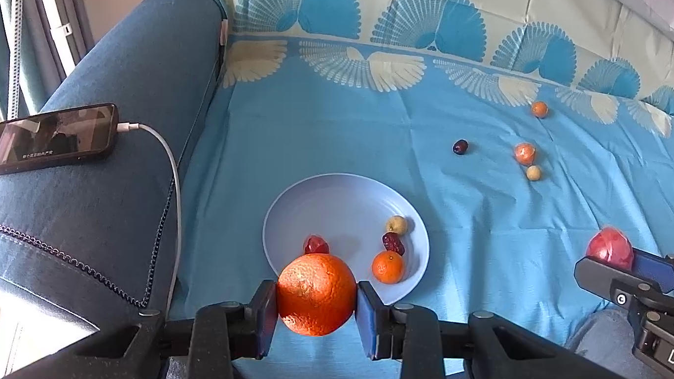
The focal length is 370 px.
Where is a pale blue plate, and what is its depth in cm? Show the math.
Pixel: (346, 208)
Opposite edges: (268, 211), (428, 255)
Size in pixels = sqrt((428 - 268)^2 + (255 - 211)^2) = 166 px
Actual size ≈ 20.1 cm
Depth = focal length * actual size / size in pixels = 370 * 20.1 / 166 = 44.8 cm
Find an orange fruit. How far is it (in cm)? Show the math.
Pixel: (316, 288)
Opposite edges: (316, 253), (316, 335)
Size in pixels = 335 - 253 = 82 px
Actual size ≈ 3.3 cm
Depth = focal length * actual size / size in pixels = 370 * 3.3 / 82 = 14.9 cm
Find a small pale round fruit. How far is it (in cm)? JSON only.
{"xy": [396, 223], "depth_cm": 44.8}
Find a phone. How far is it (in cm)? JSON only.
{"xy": [64, 137], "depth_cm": 29.7}
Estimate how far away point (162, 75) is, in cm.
44.7
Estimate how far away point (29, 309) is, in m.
0.235
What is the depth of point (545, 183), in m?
0.553
